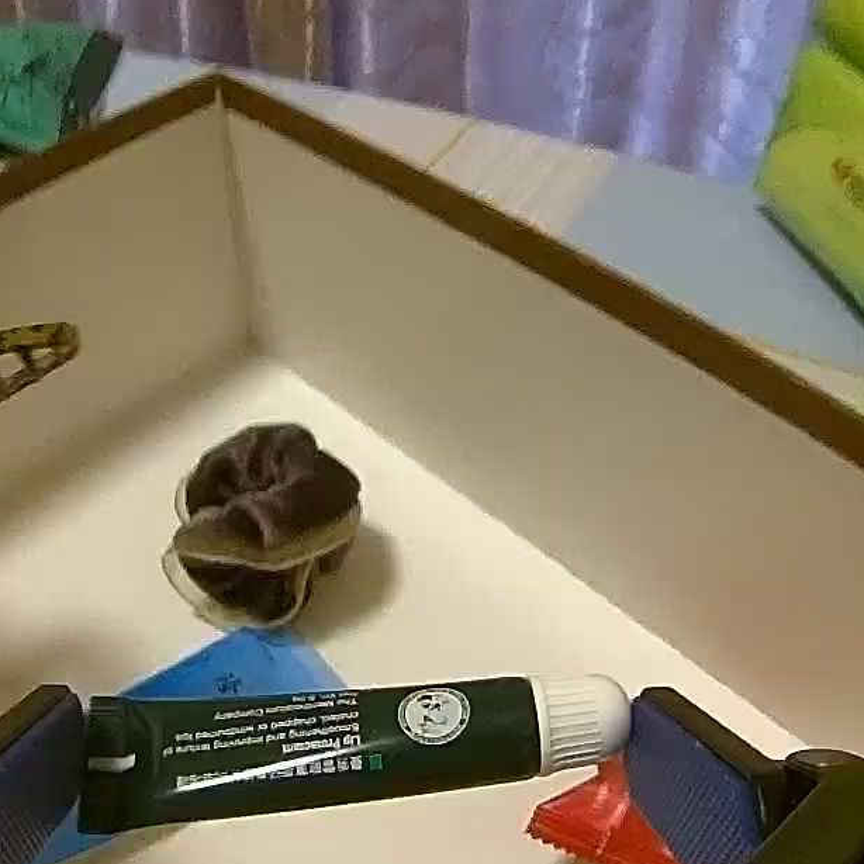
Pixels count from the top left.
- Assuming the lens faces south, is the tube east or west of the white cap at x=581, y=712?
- east
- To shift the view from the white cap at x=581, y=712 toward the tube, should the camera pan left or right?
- left
